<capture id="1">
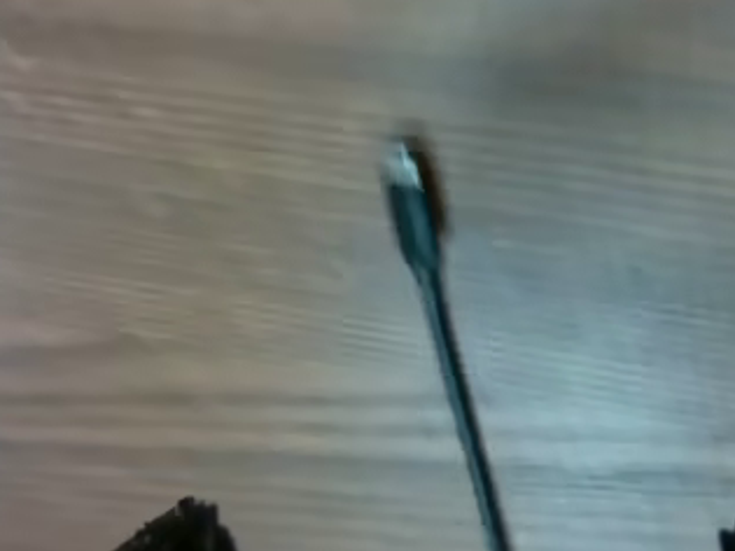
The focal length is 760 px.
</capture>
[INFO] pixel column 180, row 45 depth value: 19 cm
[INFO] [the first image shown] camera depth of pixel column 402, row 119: 18 cm
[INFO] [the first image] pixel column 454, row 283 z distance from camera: 19 cm
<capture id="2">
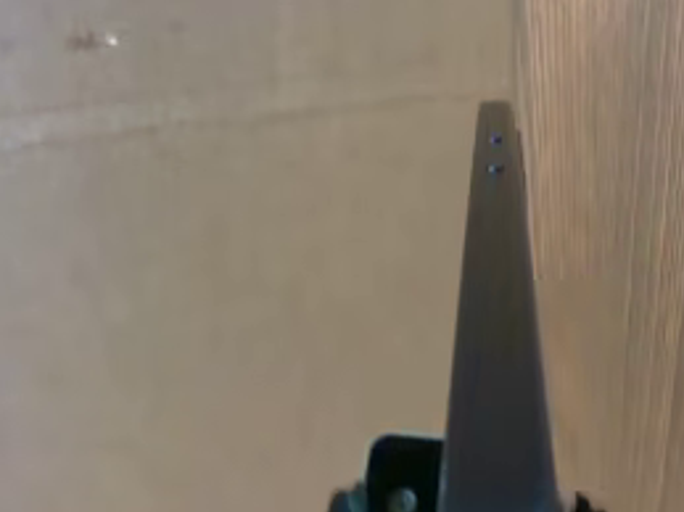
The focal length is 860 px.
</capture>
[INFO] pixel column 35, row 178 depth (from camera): 45 cm
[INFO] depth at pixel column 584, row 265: 50 cm
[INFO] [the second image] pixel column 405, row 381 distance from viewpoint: 57 cm
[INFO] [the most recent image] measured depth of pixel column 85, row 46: 44 cm
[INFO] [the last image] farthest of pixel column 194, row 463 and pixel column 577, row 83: pixel column 194, row 463
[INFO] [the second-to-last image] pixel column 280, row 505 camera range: 25 cm
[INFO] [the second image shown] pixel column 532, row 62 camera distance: 50 cm
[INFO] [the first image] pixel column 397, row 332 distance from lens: 20 cm
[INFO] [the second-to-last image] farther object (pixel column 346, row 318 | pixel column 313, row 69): pixel column 346, row 318
